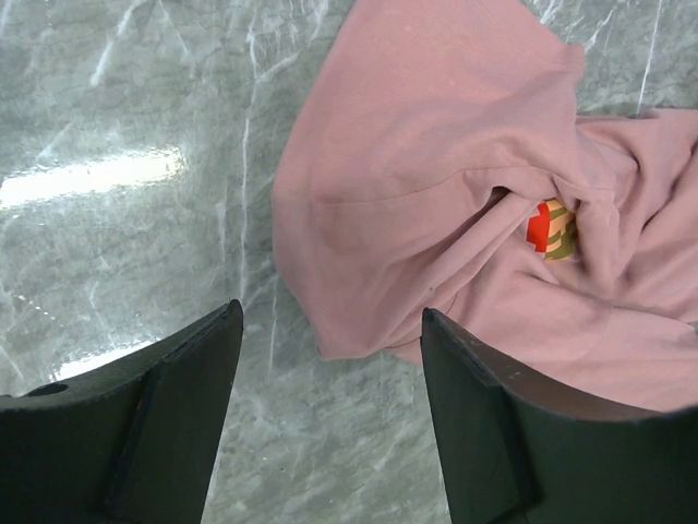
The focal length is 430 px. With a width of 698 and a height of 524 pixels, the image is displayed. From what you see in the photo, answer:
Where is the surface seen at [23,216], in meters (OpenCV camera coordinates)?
(-0.164, -0.024, 0.214)

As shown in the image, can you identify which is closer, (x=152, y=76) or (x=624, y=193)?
(x=152, y=76)

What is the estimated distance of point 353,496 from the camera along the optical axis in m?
0.299

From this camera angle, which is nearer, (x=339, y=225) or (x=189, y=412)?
(x=189, y=412)

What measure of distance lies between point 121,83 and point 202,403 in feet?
0.615

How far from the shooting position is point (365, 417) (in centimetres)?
29.2

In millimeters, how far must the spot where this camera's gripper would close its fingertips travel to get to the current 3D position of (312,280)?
99

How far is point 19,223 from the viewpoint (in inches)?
8.42

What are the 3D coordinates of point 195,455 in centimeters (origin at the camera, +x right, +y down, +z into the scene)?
(-3.8, 4.8, 10.7)

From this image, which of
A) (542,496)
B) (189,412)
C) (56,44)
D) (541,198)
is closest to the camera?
(542,496)

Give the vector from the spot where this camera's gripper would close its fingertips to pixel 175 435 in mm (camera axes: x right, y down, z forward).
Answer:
(-32, 20, -55)

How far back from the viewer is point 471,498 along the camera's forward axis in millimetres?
89

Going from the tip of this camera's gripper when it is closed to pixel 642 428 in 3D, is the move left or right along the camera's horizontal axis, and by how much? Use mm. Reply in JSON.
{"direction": "right", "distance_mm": 36}

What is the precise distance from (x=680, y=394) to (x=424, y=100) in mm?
347

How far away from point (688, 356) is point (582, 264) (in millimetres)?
135

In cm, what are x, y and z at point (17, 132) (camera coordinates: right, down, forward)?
(-16.3, -6.5, 20.9)

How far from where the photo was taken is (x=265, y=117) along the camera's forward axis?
245 mm

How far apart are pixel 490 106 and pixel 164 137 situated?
0.199 meters

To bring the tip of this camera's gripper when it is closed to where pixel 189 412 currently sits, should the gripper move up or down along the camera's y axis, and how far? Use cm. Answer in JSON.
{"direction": "down", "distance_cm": 1.8}

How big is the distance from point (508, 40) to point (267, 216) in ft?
0.657

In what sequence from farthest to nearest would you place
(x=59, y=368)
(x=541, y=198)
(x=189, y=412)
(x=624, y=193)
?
(x=624, y=193), (x=541, y=198), (x=59, y=368), (x=189, y=412)

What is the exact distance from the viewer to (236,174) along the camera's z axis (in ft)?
0.799

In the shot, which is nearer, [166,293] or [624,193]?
[166,293]

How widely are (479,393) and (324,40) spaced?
0.757 ft

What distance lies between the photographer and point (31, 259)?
0.218 metres

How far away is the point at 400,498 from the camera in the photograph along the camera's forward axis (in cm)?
31.2

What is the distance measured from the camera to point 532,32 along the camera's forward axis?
0.290 metres
